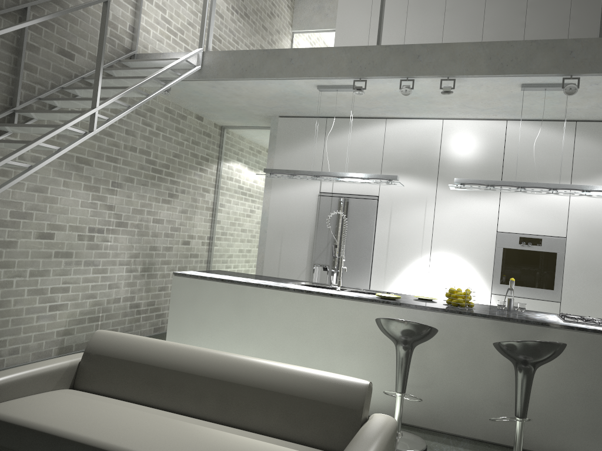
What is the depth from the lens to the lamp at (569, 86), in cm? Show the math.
Edge pixels: (571, 77), (571, 95)
Real span across the view ≈ 15.5 cm
Span in pixels = 95 − 77 = 18 px
Focal length ≈ 520 px
Depth = focal length × real span ÷ span in pixels = 520 × 15.5 ÷ 18 = 447.8 cm
